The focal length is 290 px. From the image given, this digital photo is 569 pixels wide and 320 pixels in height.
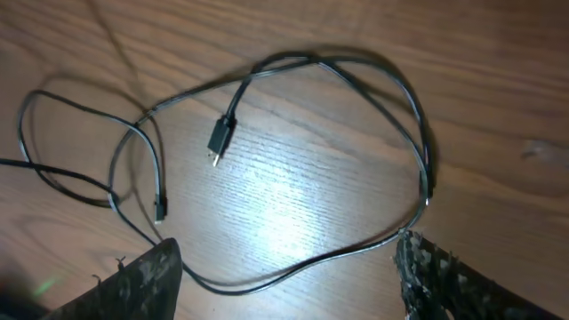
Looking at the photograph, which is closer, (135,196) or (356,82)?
(356,82)

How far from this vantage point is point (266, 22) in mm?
206

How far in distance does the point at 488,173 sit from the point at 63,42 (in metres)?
0.365

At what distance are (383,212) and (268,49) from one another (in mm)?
158

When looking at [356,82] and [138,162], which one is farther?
[138,162]

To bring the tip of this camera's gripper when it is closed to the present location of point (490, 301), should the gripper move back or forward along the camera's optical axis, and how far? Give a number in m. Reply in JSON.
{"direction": "back", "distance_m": 0.039}

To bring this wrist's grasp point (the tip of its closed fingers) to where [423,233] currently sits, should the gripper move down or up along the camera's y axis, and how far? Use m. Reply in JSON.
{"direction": "down", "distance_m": 0.026}

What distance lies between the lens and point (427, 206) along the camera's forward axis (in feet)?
0.741

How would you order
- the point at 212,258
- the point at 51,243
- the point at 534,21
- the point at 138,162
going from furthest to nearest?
the point at 51,243 > the point at 212,258 > the point at 138,162 > the point at 534,21

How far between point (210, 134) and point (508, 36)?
0.727 ft

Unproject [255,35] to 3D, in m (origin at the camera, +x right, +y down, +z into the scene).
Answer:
(-0.019, -0.091, 0.211)

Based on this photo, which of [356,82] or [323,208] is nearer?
[356,82]

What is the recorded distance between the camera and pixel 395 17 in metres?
0.185

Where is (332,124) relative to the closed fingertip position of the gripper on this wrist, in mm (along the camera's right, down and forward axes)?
(39, -61, 126)

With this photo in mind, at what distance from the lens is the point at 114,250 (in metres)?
0.341

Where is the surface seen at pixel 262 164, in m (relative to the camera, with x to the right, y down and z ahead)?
(-0.016, 0.004, 0.249)

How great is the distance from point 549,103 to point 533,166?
4.3 cm

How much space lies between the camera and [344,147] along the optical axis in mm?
225

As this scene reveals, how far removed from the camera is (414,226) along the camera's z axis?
0.769 feet

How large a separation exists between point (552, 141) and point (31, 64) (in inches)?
17.00

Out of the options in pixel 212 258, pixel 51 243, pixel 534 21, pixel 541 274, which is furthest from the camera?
pixel 51 243

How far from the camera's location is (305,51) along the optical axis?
8.14 inches

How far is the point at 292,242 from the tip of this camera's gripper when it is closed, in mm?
182

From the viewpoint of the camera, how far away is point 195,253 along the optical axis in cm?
30.9

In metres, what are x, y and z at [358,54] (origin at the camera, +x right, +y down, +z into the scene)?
(0.053, -0.072, 0.199)

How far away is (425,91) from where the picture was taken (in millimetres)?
197

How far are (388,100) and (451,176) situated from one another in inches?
2.92
